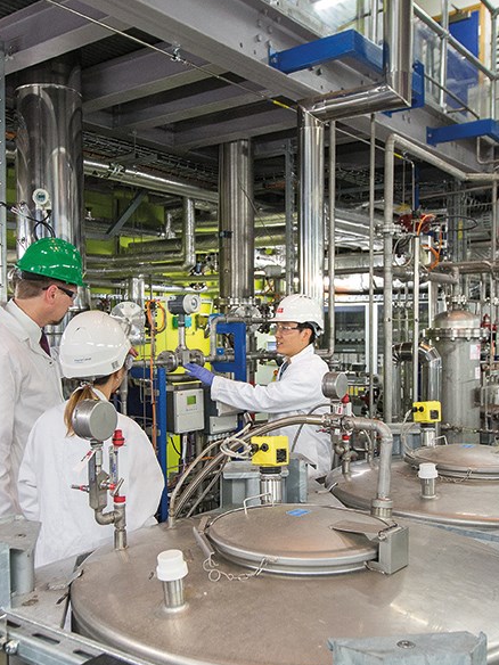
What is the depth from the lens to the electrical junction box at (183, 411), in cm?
387.3
